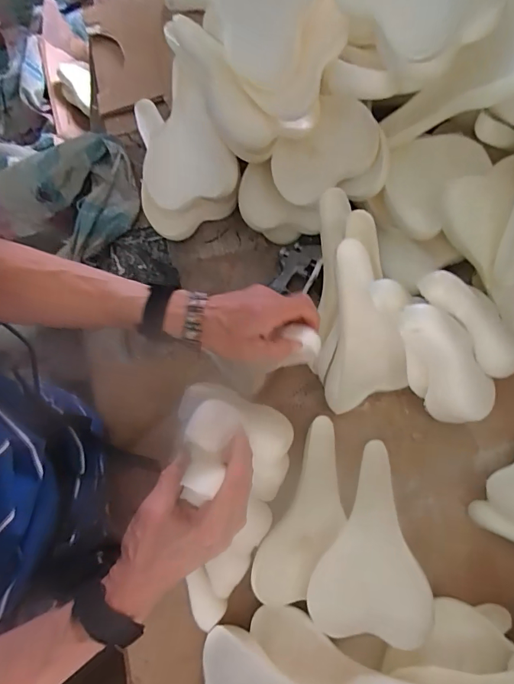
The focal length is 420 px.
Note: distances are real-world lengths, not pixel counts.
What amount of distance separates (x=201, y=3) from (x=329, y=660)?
107.2 centimetres

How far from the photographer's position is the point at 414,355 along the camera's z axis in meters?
0.503

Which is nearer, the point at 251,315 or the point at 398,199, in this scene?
the point at 251,315

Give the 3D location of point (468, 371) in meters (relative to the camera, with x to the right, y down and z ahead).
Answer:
(0.278, 0.040, 0.521)

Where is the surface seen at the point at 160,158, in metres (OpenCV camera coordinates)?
(-0.151, -0.293, 0.747)

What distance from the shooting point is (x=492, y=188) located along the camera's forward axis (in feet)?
1.896

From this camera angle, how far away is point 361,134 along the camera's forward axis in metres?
0.614

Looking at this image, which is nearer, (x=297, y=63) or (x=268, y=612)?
(x=268, y=612)

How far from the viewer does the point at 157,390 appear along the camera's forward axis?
75.2 cm

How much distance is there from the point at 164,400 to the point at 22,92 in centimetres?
126.9

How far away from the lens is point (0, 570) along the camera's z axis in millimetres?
376

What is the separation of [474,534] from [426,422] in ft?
0.586

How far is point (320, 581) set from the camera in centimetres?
51.8

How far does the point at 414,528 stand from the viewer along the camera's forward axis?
0.577 m

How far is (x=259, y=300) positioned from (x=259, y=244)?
33.7 centimetres

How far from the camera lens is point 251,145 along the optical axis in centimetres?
61.3

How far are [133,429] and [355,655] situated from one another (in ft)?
1.587

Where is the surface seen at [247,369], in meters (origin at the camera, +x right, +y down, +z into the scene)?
(-0.012, 0.048, 0.676)

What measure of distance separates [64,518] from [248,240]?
51.4 centimetres

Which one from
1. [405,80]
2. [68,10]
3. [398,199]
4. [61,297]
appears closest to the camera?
[61,297]

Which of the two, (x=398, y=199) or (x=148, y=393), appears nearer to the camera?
(x=398, y=199)

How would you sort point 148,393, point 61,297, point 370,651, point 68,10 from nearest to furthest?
point 61,297, point 370,651, point 148,393, point 68,10

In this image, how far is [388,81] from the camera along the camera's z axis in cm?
56.5
